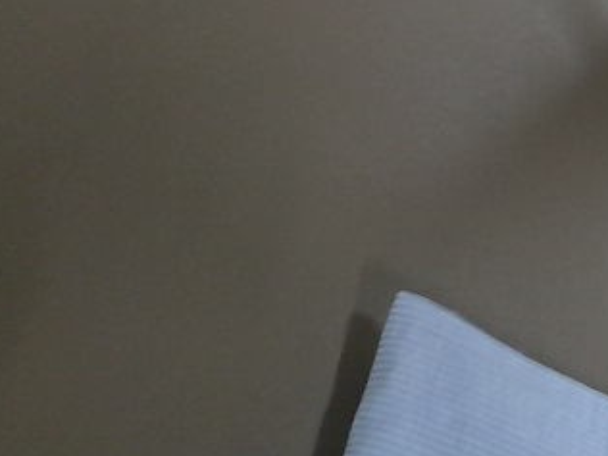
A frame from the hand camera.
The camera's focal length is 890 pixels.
> Ranking point (528, 18) and point (233, 326) by distance from the camera, which comes out farther?
point (528, 18)
> How far away does point (539, 416) sit from the point where this was shot?
about 30.1 cm
> depth from camera for point (410, 245)
about 30.6 cm
